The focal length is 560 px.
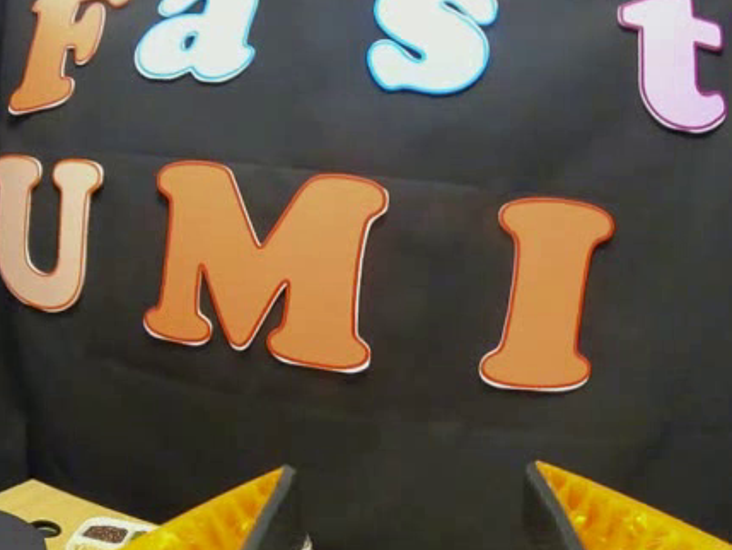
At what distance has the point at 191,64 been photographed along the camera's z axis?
2.591 feet

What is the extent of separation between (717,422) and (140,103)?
1075 mm

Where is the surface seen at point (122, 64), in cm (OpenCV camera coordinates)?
(-42.8, -39.8, 80.9)

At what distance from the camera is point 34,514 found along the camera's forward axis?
711 mm

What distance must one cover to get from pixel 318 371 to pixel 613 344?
41.9 cm

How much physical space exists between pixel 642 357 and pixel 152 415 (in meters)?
0.757

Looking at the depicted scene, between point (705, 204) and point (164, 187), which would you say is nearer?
point (705, 204)

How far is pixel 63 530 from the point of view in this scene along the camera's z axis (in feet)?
2.265

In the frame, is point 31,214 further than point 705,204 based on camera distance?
Yes

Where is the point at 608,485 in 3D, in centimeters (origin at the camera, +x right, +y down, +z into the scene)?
(35.2, 36.6, 70.4)

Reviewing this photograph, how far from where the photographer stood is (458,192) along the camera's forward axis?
2.403 feet

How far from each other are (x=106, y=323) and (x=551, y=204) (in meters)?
0.720

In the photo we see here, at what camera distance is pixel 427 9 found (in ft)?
2.430

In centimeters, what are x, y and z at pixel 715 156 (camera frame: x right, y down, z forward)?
(52.5, -19.3, 68.2)

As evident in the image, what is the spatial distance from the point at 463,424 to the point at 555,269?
0.911ft

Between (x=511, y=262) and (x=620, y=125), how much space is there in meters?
0.283

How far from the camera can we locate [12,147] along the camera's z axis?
33.53 inches

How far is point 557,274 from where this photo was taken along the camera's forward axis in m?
0.713

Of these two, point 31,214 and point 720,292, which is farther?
point 31,214

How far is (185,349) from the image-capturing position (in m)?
0.804

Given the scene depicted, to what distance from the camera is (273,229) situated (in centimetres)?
77.1
